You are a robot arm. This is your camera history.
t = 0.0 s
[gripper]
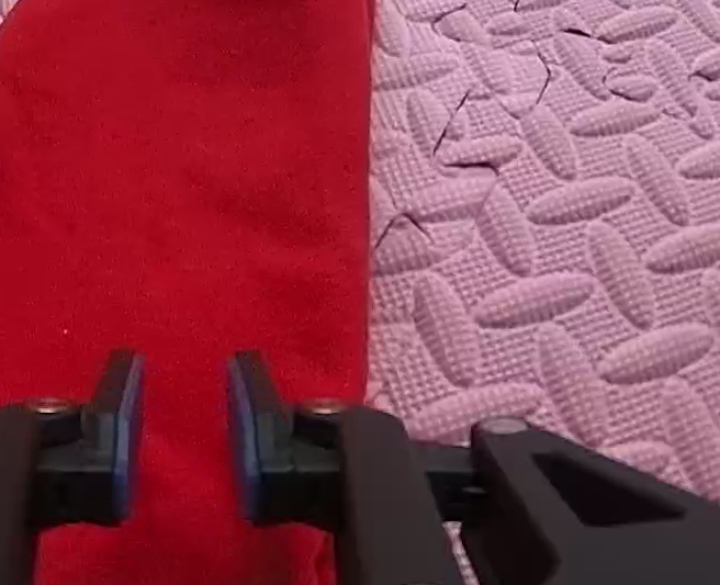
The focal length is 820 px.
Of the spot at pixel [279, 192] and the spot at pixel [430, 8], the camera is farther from the spot at pixel [430, 8].
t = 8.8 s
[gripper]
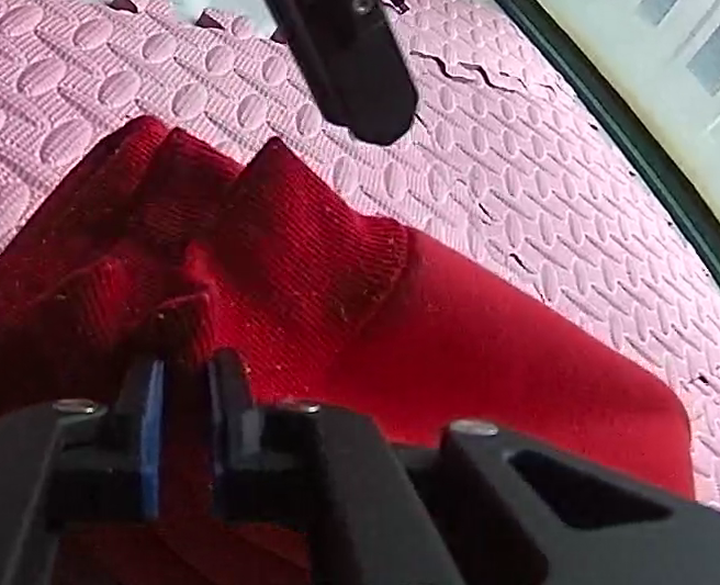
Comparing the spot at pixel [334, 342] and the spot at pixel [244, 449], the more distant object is the spot at pixel [334, 342].
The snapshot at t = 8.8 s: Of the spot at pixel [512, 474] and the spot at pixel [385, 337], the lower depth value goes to the spot at pixel [512, 474].
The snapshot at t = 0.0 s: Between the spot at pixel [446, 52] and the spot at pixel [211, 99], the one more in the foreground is the spot at pixel [211, 99].
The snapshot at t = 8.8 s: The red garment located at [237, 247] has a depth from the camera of 194 millimeters.
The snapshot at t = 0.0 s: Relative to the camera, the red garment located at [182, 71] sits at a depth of 234 millimeters.
